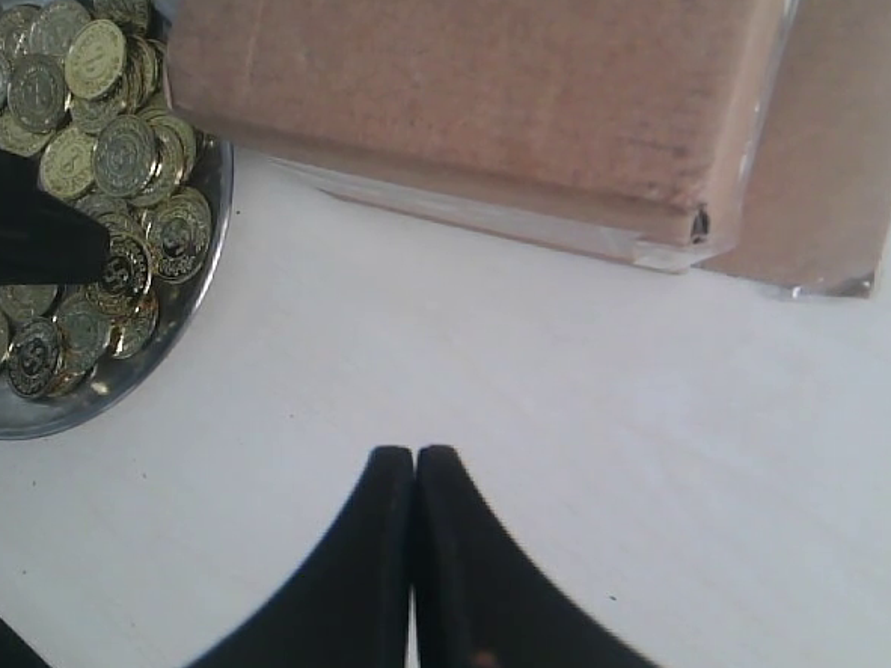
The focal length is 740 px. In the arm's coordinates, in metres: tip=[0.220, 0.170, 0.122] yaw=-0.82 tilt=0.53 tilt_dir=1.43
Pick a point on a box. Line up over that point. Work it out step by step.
Box: pixel (572, 106)
Where the gripper would land: (543, 411)
Offset right in the image ≈ 0.021 m
Offset up in the image ≈ 0.072 m
Image right, in the arm's axes = (cos(yaw), sin(yaw)) = (cos(-0.82), sin(-0.82)) = (0.682, -0.731)
Image up, in the arm's axes = (-sin(yaw), cos(yaw)) = (0.731, 0.682)
Move = offset right × image right + offset up × image up = 0.021 × (0.682, -0.731) + 0.072 × (0.731, 0.682) = (0.067, 0.034) m
Target = tip + move = (0.220, 0.170) + (0.067, 0.034) = (0.287, 0.204) m
Distance to move = √(0.067² + 0.034²) = 0.075 m
Already lined up (within 0.02 m)? 0.075 ≥ 0.02, so no
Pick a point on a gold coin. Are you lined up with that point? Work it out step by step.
Gold coin: pixel (67, 174)
Where the gripper would land: (543, 411)
Offset right in the image ≈ -0.203 m
Offset up in the image ≈ 0.091 m
Image right, in the arm's axes = (cos(yaw), sin(yaw)) = (cos(-0.82), sin(-0.82)) = (0.682, -0.731)
Image up, in the arm's axes = (-sin(yaw), cos(yaw)) = (0.731, 0.682)
Move = offset right × image right + offset up × image up = -0.203 × (0.682, -0.731) + 0.091 × (0.731, 0.682) = (-0.072, 0.210) m
Target = tip + move = (0.220, 0.170) + (-0.072, 0.210) = (0.148, 0.380) m
Distance to move = √((-0.072)² + 0.210²) = 0.222 m
Lined up (within 0.02 m)? 0.222 ≥ 0.02, so no
